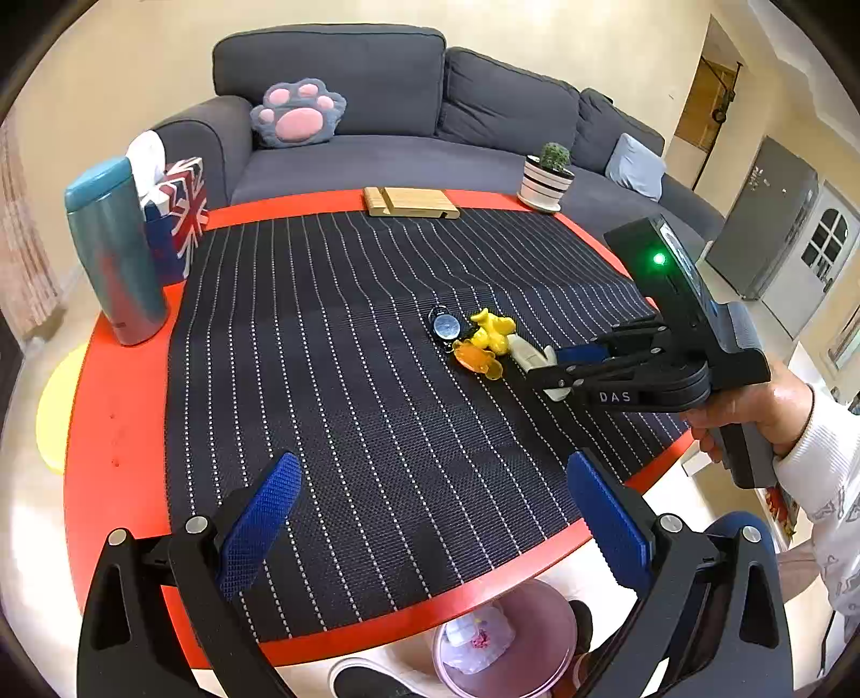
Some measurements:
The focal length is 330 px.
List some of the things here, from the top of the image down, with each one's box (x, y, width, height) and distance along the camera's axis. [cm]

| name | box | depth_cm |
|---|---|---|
| gray sofa | [155, 25, 568, 233] | 92.7 |
| paw print pillow | [250, 78, 97, 70] | 67.1 |
| potted cactus | [518, 142, 56, 71] | 48.6 |
| union jack tissue box | [141, 157, 67, 129] | 22.6 |
| wooden block | [363, 187, 97, 32] | 40.5 |
| black round keychain | [427, 306, 35, 46] | 26.7 |
| yellow toy figurine | [469, 308, 47, 47] | 26.6 |
| orange plastic toy | [453, 340, 50, 40] | 25.1 |

